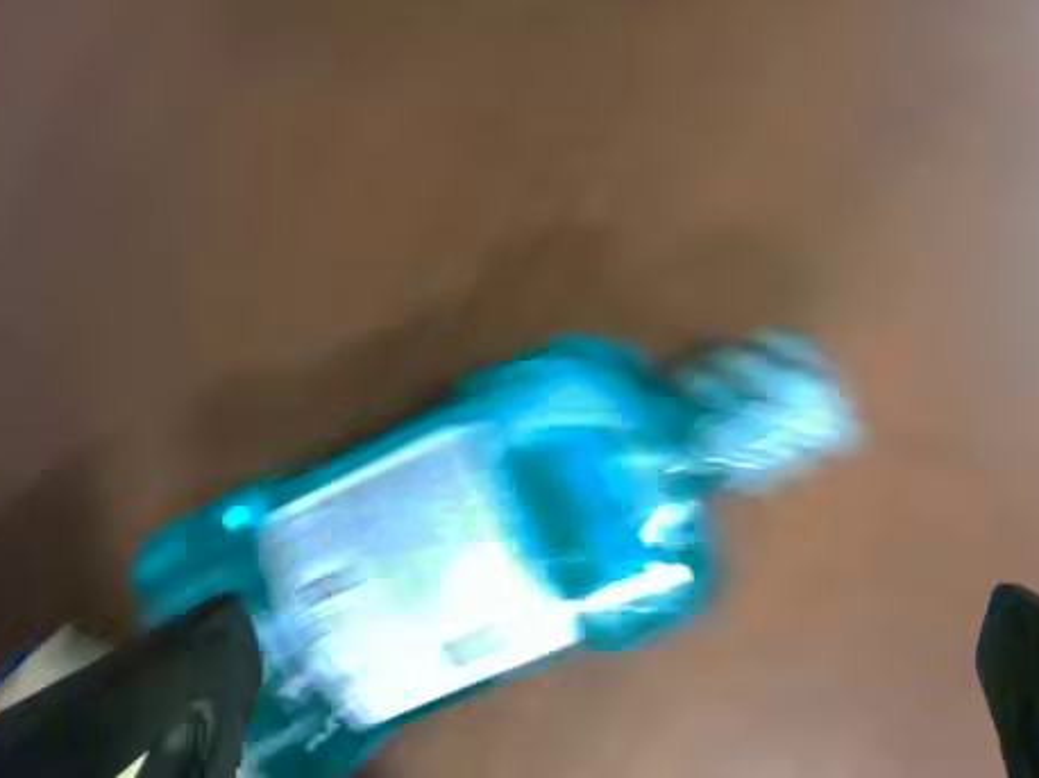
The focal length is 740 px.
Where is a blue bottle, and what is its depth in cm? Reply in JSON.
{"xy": [493, 540], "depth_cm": 17.0}
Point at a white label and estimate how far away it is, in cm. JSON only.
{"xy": [418, 599], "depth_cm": 17.2}
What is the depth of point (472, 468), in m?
0.172
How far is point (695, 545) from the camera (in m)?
0.168
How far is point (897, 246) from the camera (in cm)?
19.2
